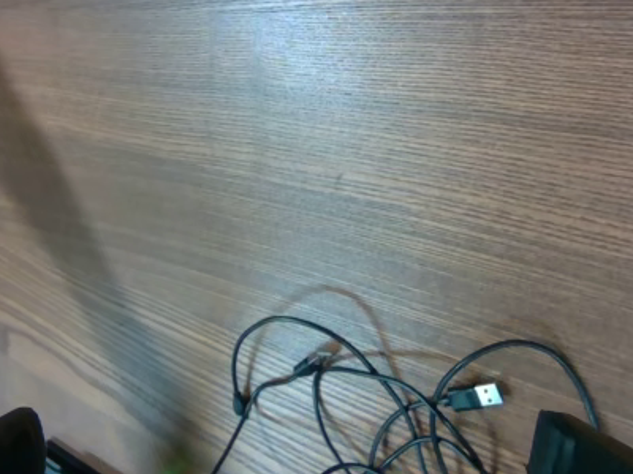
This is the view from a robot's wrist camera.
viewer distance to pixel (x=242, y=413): 39 cm.
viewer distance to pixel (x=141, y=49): 37 cm.
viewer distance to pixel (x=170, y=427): 45 cm.
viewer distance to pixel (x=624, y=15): 23 cm.
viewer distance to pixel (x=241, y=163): 35 cm.
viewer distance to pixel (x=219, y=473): 43 cm.
